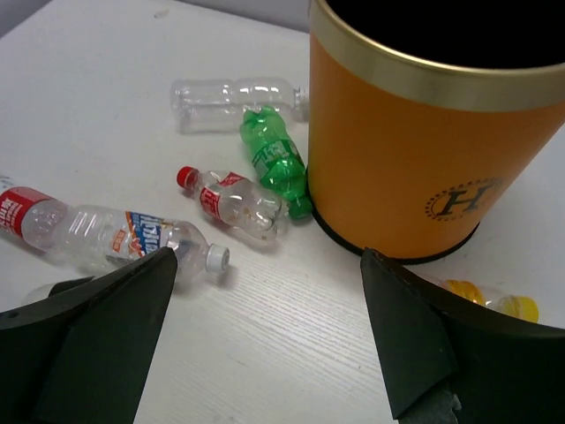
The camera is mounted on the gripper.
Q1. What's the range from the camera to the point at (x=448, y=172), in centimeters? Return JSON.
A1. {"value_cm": 25.9}

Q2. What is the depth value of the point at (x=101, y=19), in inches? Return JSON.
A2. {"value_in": 27.7}

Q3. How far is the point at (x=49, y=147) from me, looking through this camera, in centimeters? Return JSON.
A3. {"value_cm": 53.9}

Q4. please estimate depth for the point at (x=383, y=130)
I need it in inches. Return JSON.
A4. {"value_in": 9.6}

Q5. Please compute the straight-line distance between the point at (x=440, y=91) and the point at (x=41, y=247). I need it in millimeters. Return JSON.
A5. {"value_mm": 460}

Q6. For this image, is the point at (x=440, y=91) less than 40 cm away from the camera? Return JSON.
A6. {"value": true}

